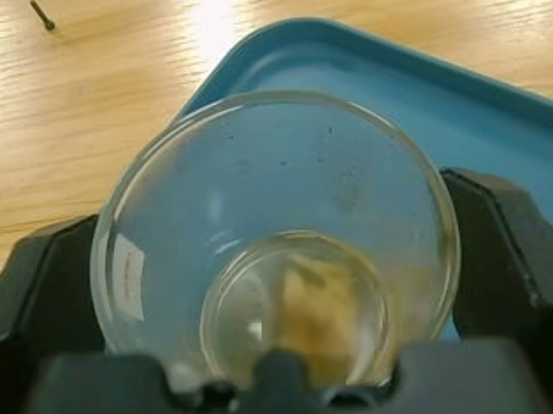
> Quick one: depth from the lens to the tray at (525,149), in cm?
The camera sees the tray at (525,149) at a depth of 19.3cm.
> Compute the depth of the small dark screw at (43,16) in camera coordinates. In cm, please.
The distance from the camera to the small dark screw at (43,16) is 27.8cm.
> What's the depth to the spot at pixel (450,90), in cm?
The depth of the spot at pixel (450,90) is 20.9cm.
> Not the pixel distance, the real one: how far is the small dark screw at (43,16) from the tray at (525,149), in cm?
The actual distance between the small dark screw at (43,16) and the tray at (525,149) is close to 24.2cm.
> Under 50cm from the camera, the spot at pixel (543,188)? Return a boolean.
true
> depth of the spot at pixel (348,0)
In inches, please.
Along the camera's viewing axis, the spot at pixel (348,0) is 9.7in out.
